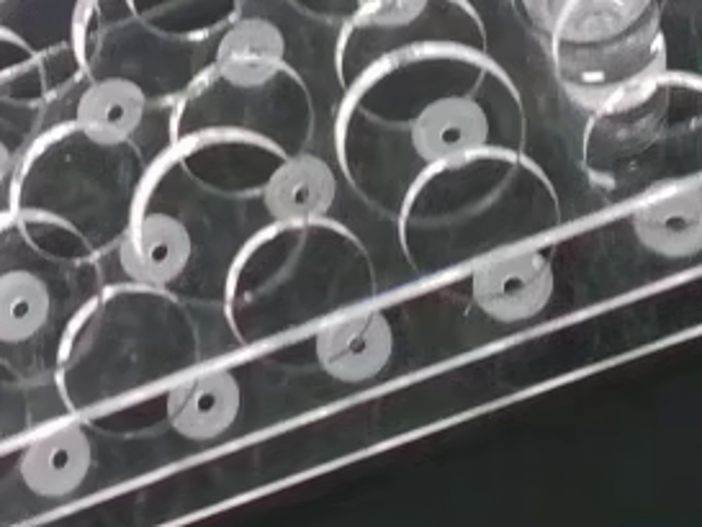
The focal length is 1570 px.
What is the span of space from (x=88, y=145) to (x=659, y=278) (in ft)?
0.289

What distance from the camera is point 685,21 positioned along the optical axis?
23.0cm

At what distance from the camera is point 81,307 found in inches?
9.31

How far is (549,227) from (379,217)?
0.080 feet

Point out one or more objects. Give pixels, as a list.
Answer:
- clear plastic test tube rack (150, 291)

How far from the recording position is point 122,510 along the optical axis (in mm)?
230

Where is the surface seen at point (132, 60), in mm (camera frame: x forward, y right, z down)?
(246, -35, -32)

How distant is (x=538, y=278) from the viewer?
22.4cm

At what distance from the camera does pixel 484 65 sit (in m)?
0.234

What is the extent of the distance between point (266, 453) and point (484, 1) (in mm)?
75

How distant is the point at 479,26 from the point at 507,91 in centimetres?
1.1

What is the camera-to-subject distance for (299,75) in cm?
23.9

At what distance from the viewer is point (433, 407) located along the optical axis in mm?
224

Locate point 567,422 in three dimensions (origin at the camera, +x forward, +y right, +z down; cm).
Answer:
(22.0, 2.9, 2.1)

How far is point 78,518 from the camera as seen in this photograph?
0.756ft
